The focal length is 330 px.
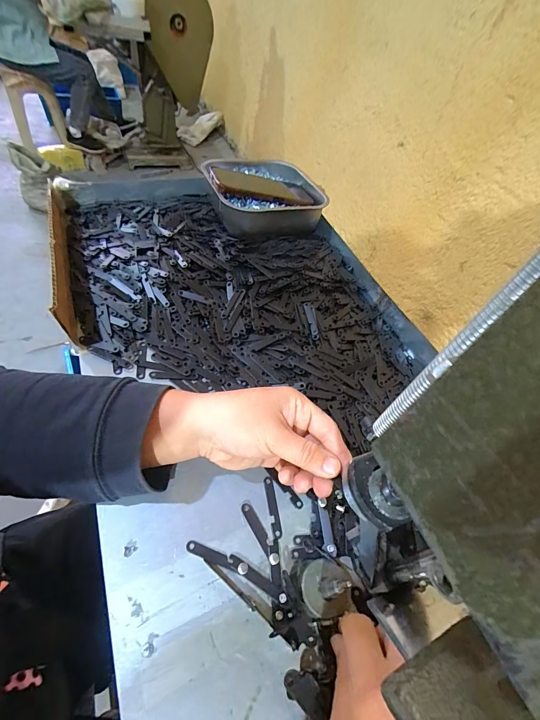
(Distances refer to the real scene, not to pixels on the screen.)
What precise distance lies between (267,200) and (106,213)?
0.249 metres

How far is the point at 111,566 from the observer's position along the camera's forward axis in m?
0.250

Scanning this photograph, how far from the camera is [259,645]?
0.777 ft

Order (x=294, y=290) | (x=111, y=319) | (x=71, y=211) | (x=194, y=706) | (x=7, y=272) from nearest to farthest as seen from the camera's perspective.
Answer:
(x=194, y=706) < (x=111, y=319) < (x=294, y=290) < (x=71, y=211) < (x=7, y=272)

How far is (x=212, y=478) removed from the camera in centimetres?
30.2

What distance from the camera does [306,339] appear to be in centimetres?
40.9

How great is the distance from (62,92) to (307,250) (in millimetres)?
2383

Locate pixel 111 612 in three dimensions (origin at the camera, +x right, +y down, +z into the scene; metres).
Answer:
(-0.114, 0.181, 0.235)

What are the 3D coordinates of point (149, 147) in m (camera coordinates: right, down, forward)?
(-0.822, -1.450, 2.230)

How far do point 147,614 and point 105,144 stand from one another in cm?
256.5

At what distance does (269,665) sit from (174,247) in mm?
473

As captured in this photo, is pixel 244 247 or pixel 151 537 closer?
pixel 151 537

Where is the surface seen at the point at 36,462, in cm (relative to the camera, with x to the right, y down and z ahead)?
(-17.5, 7.7, 24.5)

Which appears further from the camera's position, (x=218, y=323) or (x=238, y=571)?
(x=218, y=323)

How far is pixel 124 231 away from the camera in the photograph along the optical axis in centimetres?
48.7

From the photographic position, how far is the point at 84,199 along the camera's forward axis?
0.517m

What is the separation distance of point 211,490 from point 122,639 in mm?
114

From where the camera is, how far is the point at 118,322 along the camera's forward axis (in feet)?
1.267

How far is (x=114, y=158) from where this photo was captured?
2.149 meters

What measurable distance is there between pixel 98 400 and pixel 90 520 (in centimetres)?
28.3

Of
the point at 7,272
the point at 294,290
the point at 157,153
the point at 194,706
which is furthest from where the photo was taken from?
the point at 157,153

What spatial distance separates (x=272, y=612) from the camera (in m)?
0.248

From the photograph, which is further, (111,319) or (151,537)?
(111,319)
